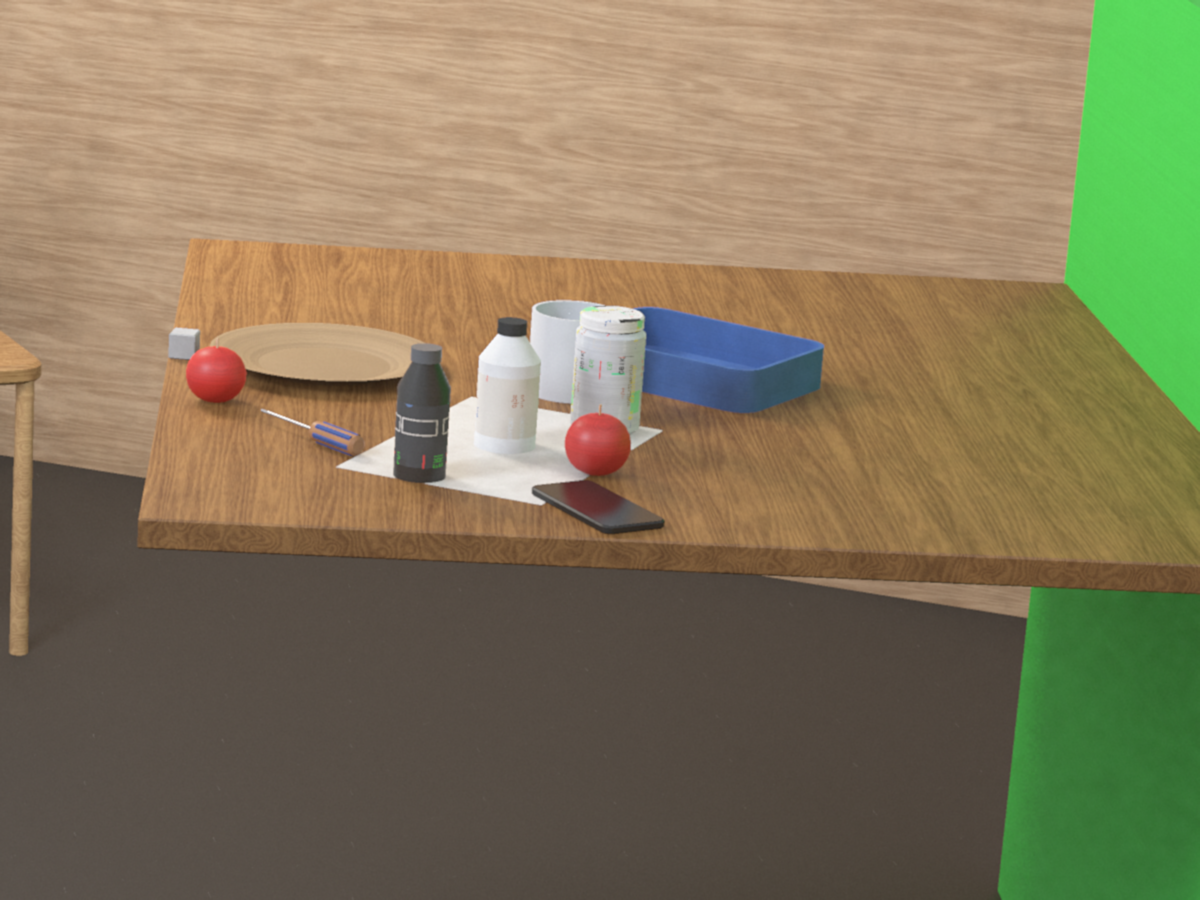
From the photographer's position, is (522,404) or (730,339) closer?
(522,404)

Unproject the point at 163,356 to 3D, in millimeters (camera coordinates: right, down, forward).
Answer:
(-780, -167, 6112)

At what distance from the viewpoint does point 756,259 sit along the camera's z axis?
18.836 ft

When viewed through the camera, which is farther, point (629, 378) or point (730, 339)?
point (730, 339)

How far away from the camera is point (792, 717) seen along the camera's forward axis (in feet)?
17.068

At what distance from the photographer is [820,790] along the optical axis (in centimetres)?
491.6

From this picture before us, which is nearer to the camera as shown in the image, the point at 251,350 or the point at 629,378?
the point at 629,378

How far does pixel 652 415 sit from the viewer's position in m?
3.601

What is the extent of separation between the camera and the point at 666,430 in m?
3.548

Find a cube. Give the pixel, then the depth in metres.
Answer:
(183, 343), 3.682 metres

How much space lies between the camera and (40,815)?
4624mm

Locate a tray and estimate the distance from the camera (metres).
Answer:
(727, 348), 3.831 metres

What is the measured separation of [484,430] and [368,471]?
15.1 cm

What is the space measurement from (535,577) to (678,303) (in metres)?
1.730

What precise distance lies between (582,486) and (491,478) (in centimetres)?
9.5

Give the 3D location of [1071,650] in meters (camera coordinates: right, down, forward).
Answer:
(0.585, 0.249, 4.242)

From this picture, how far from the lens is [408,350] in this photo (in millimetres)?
3742

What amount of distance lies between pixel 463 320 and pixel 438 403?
0.674m

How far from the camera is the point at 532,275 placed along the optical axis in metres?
4.196
